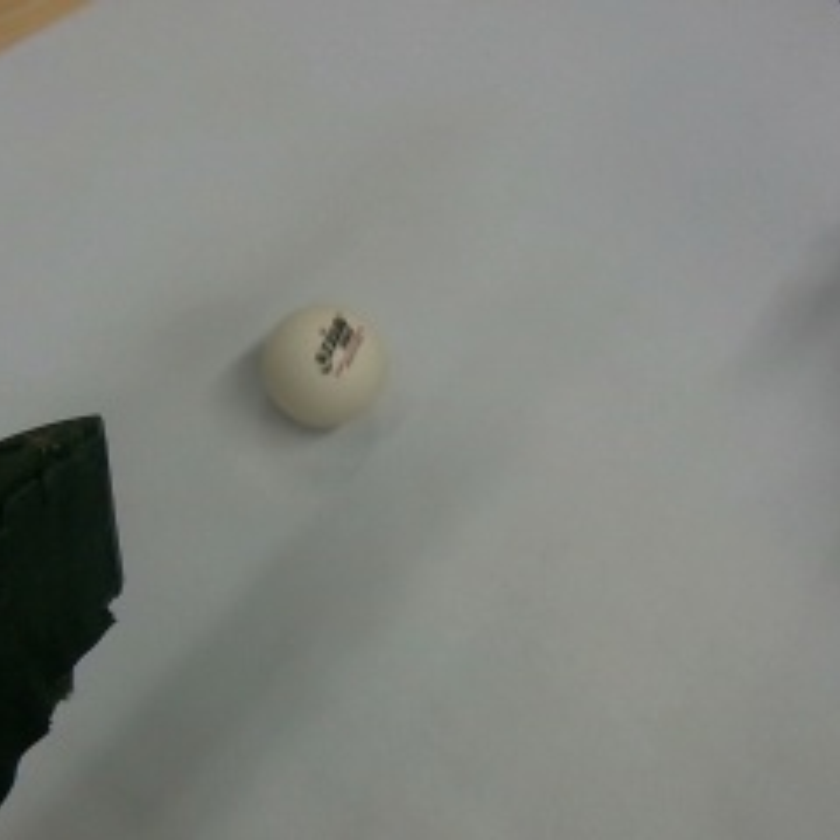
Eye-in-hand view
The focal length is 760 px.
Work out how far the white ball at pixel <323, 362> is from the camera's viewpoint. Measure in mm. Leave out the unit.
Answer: 230
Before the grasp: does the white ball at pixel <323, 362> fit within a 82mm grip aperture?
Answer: Yes
